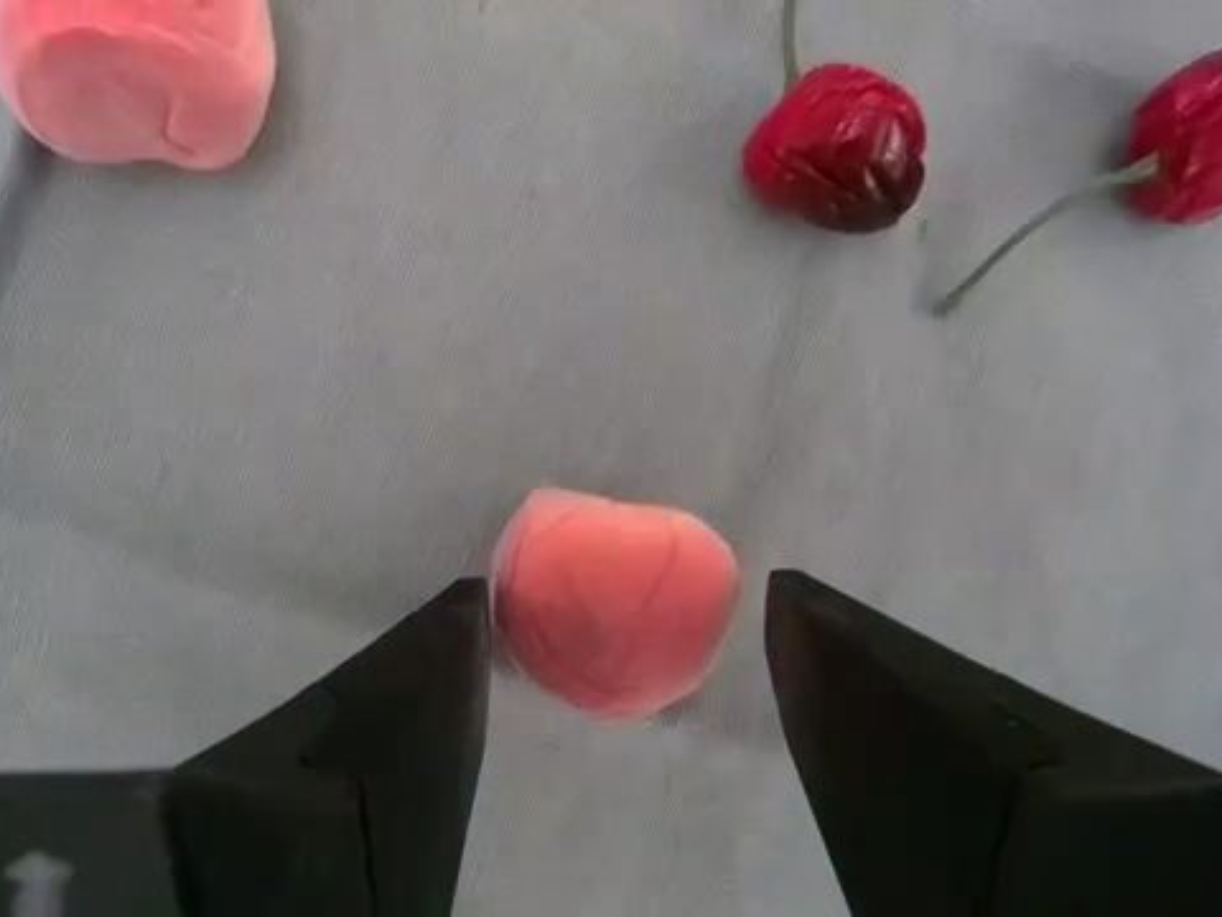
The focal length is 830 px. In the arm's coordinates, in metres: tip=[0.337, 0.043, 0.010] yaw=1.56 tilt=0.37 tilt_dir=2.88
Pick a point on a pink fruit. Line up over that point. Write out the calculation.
Pink fruit: at (612, 599)
Spot straight below the gripper: (624, 611)
Offset right in the image ~ -0.002 m
Offset up in the image ~ 0.003 m
Image right, in the arm's axes = (cos(yaw), sin(yaw)) = (cos(1.56), sin(1.56)) = (0.011, 1.000)
Image up, in the arm's axes = (-sin(yaw), cos(yaw)) = (-1.000, 0.011)
Move = offset right * image right + offset up * image up = -0.002 * (0.011, 1.000) + 0.003 * (-1.000, 0.011) = (-0.003, -0.002) m
Goal = tip + move = (0.337, 0.043) + (-0.003, -0.002) = (0.334, 0.041) m
Length of the move = sqrt((-0.003)**2 + (-0.002)**2) = 0.004 m
Already lined up (within 0.02 m)? 0.004 < 0.02, so yes
